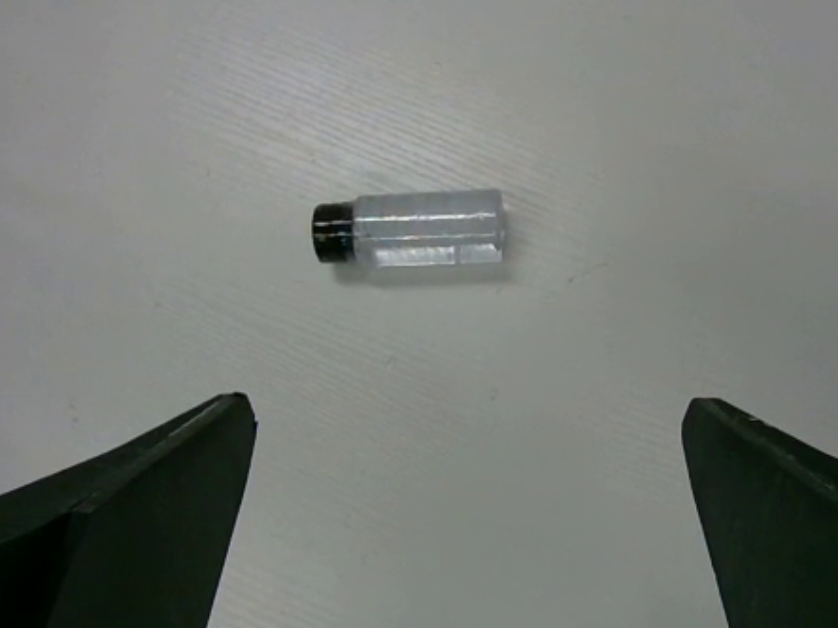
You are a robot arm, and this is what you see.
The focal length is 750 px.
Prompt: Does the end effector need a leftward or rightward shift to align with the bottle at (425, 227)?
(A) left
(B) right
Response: A

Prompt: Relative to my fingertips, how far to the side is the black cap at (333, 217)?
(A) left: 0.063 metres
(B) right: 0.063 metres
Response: A

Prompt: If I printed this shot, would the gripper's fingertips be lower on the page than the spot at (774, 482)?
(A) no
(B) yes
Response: A

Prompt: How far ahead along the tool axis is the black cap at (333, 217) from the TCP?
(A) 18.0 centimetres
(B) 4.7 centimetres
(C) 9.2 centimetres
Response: A

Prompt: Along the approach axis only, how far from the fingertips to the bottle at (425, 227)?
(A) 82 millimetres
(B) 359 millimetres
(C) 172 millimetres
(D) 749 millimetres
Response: C

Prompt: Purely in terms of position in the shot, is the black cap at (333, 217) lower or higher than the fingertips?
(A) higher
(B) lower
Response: A

